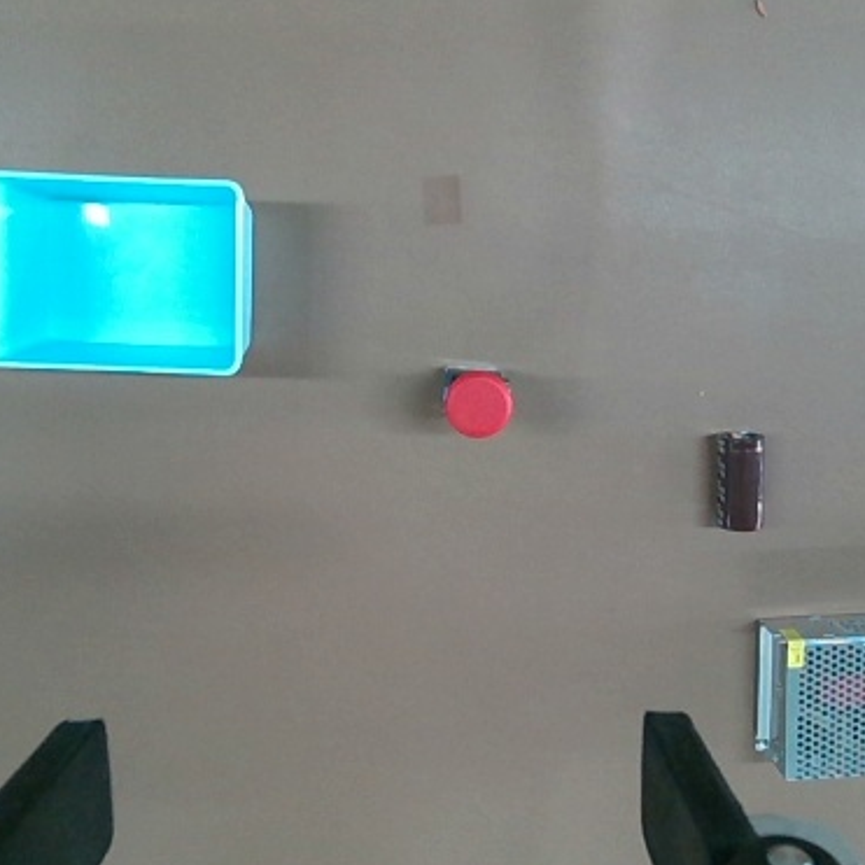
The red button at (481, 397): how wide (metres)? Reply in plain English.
The breadth of the red button at (481, 397) is about 0.039 metres.
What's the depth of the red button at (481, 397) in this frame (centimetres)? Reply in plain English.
In camera coordinates, the red button at (481, 397) has a depth of 52.4 centimetres.
